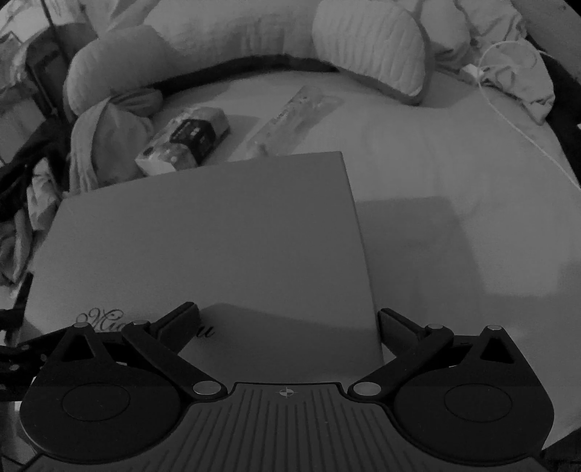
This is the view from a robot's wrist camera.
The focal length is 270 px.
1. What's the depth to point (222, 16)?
approximately 38.1 cm
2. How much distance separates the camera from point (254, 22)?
approximately 39.3 cm
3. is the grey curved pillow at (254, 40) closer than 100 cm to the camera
yes
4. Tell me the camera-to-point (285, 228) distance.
approximately 15.7 cm
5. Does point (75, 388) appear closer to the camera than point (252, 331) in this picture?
yes
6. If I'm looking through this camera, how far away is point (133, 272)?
approximately 15.3 cm
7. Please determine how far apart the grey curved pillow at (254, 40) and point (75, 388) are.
approximately 58.3 cm
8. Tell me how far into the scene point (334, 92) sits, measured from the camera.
approximately 45.8 cm
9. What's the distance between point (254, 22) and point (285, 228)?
approximately 48.4 cm
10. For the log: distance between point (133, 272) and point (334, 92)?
approximately 47.1 cm
